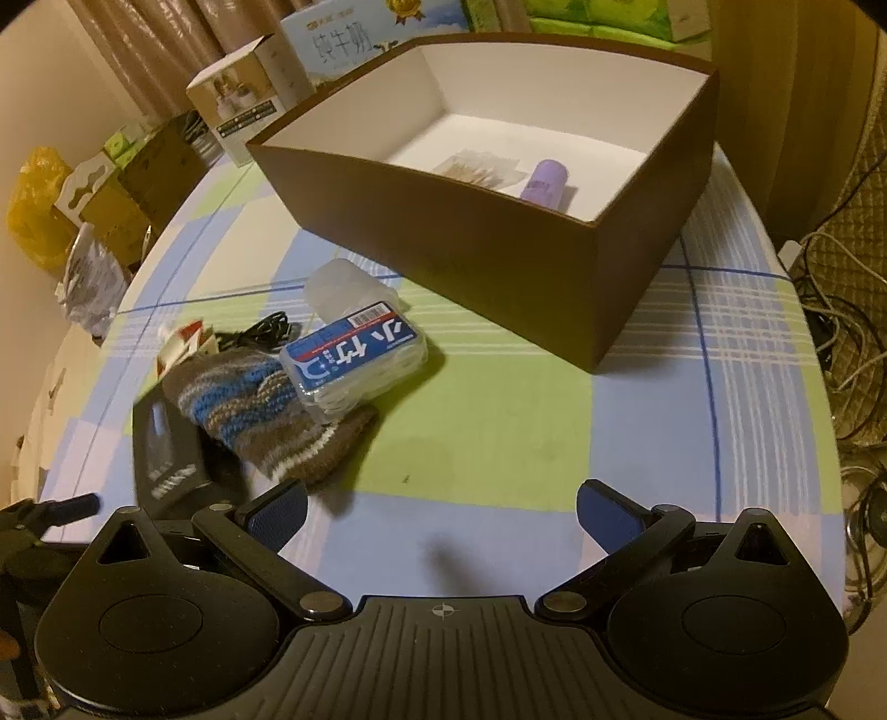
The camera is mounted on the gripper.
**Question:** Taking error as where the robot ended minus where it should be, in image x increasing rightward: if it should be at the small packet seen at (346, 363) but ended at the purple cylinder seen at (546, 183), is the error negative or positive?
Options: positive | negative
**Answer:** positive

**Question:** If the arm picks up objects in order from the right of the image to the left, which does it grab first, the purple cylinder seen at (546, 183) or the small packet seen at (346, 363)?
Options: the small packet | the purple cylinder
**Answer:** the purple cylinder

